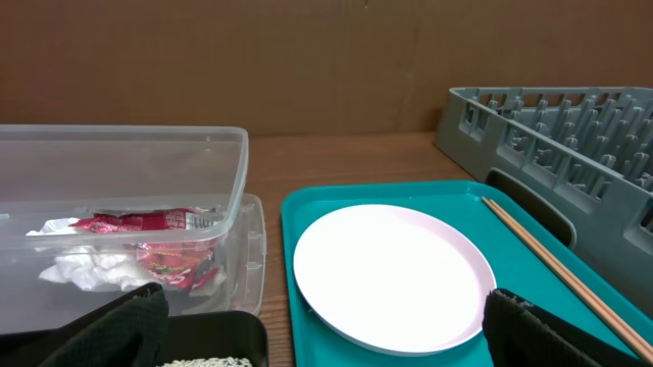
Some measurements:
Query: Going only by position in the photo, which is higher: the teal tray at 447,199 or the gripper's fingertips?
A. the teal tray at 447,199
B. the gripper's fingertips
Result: A
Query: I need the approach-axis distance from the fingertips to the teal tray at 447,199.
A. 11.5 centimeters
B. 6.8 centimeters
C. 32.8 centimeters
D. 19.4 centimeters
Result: C
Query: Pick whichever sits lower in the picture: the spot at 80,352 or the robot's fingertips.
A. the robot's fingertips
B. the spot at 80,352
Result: B
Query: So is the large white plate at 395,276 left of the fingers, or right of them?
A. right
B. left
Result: A
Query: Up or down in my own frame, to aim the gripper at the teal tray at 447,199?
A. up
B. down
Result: B
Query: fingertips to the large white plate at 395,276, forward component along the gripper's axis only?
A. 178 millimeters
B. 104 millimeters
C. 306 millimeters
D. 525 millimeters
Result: A
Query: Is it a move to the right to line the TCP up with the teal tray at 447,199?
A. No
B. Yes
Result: B
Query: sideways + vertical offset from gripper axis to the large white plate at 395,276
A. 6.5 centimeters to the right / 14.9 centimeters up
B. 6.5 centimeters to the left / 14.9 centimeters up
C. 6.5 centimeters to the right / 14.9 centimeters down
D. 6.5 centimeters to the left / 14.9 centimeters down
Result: C
